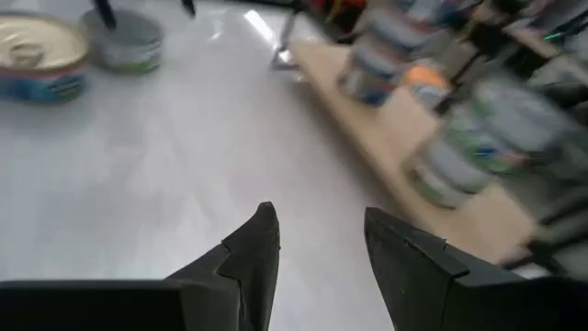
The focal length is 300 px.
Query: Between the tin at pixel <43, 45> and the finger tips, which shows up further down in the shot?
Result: The finger tips.
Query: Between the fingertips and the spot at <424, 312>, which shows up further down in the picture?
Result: The spot at <424, 312>.
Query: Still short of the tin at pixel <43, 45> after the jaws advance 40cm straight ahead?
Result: No.
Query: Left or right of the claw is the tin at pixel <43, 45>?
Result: Left.
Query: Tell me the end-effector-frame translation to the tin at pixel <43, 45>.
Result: 24.4cm left, 6.6cm up, 19.5cm forward.
